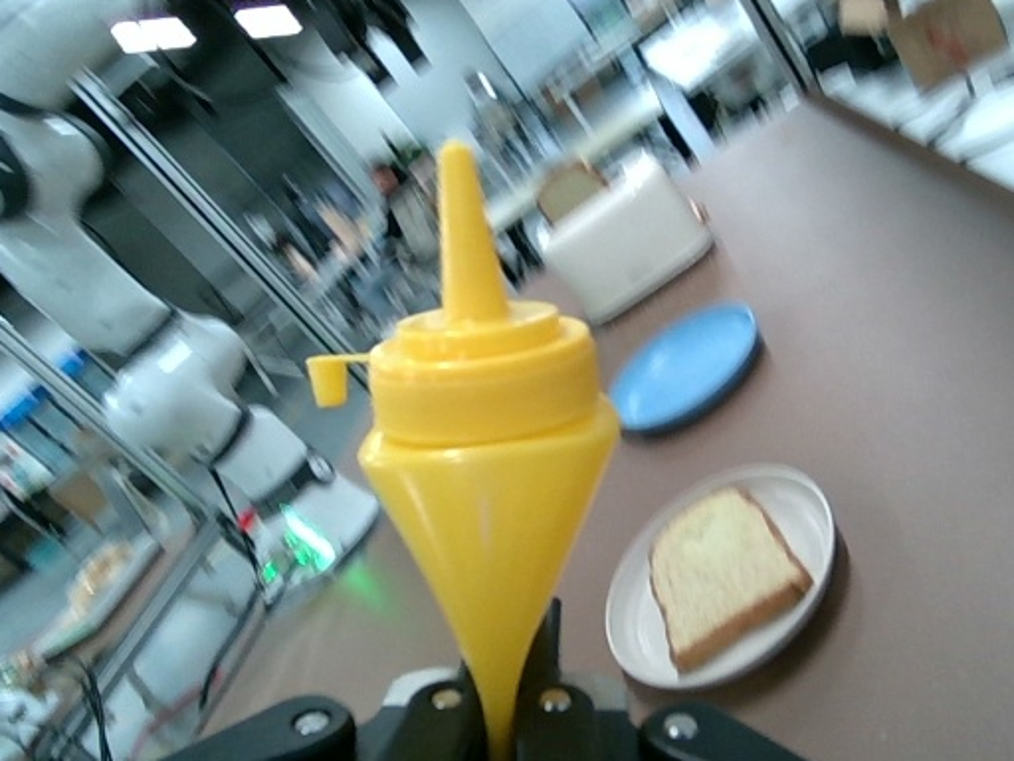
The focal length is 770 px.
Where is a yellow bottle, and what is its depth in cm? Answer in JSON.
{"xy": [484, 454], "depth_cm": 11.3}
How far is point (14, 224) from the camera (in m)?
0.94
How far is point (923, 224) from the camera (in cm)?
82.7
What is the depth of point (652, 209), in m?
1.13
